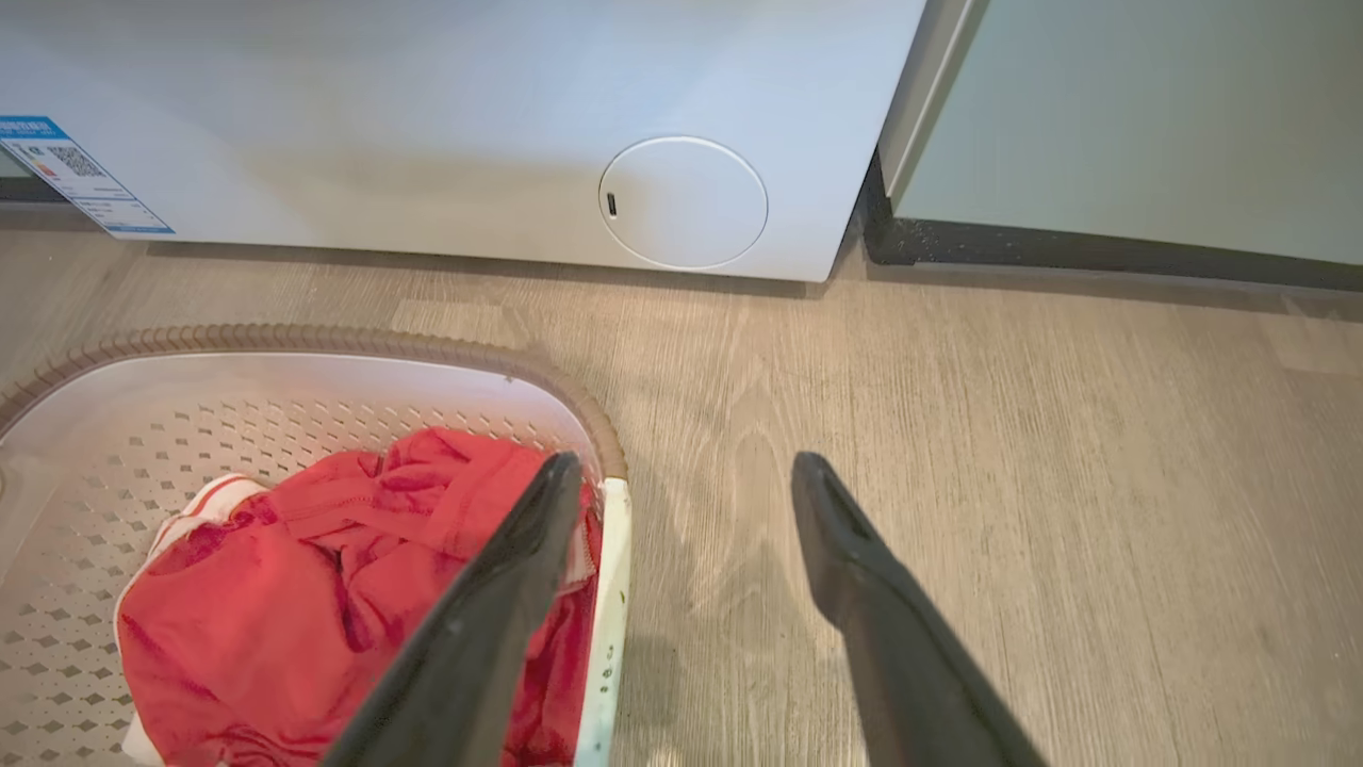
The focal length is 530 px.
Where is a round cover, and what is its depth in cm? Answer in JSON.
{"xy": [684, 201], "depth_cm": 33.9}
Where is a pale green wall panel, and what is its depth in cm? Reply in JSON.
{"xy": [1149, 117], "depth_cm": 27.3}
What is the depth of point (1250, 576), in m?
0.323
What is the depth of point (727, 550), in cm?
34.1
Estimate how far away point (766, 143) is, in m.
0.296
